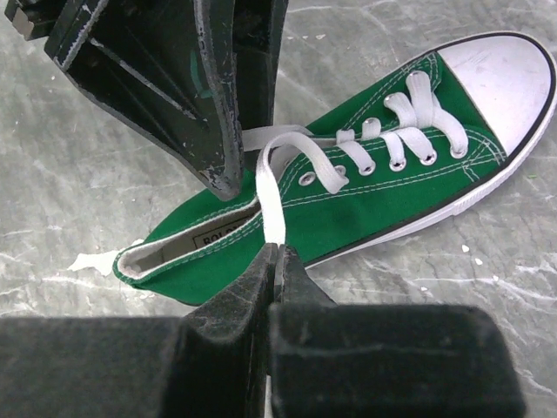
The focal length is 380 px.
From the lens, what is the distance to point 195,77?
0.134m

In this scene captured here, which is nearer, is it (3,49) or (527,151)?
(527,151)

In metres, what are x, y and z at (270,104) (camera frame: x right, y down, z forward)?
(-0.004, -0.046, 0.166)

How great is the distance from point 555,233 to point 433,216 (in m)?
0.079

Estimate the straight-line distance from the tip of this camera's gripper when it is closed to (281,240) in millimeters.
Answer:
7

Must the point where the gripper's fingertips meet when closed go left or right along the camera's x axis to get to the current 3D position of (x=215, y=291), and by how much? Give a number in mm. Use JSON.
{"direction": "left", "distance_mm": 35}

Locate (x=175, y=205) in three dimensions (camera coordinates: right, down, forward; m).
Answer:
(-0.071, -0.003, 0.265)

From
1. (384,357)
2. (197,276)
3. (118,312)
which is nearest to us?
(384,357)

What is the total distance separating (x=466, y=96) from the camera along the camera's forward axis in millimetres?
198

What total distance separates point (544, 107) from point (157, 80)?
19.5 cm

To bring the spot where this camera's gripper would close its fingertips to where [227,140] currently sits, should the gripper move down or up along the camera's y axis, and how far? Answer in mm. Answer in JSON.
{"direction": "up", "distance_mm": 44}

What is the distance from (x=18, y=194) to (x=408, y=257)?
0.936 feet

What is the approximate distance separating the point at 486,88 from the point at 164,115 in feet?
0.544

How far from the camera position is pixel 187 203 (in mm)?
215

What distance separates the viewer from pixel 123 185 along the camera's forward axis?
275mm

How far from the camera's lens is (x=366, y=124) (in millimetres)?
192

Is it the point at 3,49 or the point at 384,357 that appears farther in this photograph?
the point at 3,49

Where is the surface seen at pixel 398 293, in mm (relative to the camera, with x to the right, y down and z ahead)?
(74, 52, 229)

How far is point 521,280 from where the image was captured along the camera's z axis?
8.57 inches

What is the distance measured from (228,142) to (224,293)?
6.9cm

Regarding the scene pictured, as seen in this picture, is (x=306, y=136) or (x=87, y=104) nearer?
(x=306, y=136)

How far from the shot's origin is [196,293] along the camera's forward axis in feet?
0.680

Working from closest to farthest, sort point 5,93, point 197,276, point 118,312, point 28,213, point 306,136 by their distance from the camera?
1. point 306,136
2. point 197,276
3. point 118,312
4. point 28,213
5. point 5,93

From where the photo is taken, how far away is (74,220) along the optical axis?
0.278 meters

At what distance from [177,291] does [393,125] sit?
0.145 metres

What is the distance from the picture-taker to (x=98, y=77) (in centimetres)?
14.3

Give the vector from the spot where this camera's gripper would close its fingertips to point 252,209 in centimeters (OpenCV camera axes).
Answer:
(-1.4, -1.8, 5.1)
